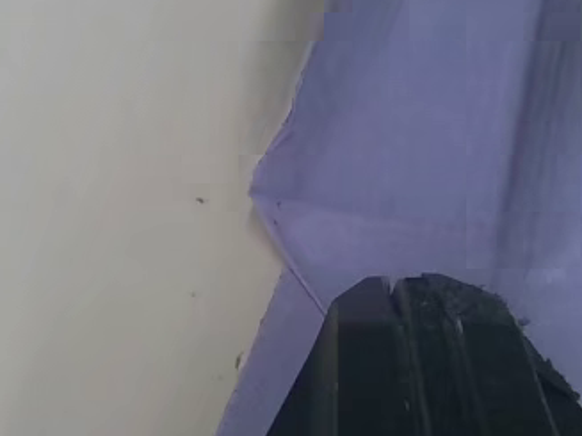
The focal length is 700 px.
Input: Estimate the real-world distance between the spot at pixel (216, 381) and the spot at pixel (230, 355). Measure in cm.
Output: 0.4 cm
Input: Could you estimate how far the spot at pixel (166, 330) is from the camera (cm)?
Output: 11.0 cm
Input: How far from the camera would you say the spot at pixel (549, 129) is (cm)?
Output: 10.8 cm
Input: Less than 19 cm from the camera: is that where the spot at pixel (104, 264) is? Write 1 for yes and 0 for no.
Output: 1
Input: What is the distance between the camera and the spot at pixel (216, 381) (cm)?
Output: 10.3 cm
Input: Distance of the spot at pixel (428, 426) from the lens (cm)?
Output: 6.0 cm
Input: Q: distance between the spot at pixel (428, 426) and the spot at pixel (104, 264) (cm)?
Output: 7.4 cm
